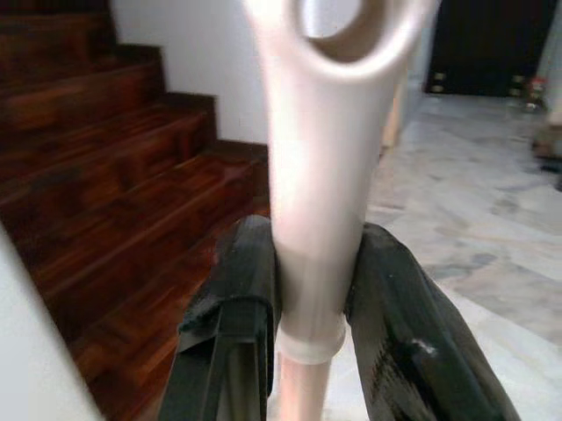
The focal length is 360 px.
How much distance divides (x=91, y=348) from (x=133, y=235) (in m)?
0.262

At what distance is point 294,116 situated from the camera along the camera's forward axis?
61 millimetres

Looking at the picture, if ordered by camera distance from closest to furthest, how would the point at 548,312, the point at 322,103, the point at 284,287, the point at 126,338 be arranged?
1. the point at 322,103
2. the point at 284,287
3. the point at 126,338
4. the point at 548,312

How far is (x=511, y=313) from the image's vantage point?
1000 mm

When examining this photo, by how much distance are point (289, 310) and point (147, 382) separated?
77.6 cm

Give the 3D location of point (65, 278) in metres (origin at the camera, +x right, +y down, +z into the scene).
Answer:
(-0.465, 0.152, 0.771)

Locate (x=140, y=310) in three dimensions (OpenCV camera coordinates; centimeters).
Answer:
(-33.4, 24.0, 84.4)

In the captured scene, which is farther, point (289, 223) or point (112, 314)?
point (112, 314)

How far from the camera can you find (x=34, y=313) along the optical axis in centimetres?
46.1

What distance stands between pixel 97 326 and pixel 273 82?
908 millimetres

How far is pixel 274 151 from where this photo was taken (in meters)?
0.069

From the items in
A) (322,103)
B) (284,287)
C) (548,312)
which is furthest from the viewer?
(548,312)

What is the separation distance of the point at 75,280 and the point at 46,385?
319 millimetres

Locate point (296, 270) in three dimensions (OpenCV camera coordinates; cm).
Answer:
(0.3, 1.4, 8.0)

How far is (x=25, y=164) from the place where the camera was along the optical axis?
898 millimetres

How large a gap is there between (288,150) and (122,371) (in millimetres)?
835

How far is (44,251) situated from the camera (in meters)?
0.824

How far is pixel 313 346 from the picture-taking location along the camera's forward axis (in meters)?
0.098

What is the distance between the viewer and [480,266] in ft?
3.893

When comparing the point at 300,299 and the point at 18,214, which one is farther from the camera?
the point at 18,214

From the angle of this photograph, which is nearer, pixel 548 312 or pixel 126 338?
pixel 126 338

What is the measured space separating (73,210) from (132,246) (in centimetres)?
20.9

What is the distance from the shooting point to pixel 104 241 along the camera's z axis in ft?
2.786
